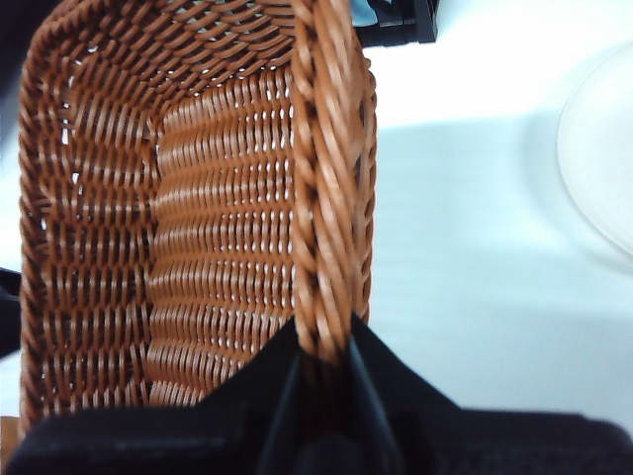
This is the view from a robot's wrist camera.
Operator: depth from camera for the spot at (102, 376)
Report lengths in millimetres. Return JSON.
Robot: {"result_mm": 230}
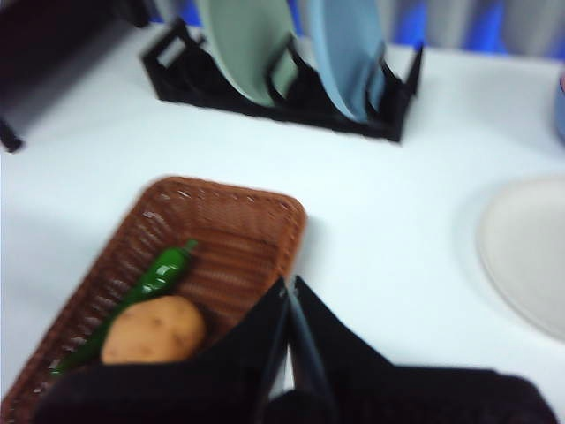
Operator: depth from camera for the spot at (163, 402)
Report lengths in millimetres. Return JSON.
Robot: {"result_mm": 53}
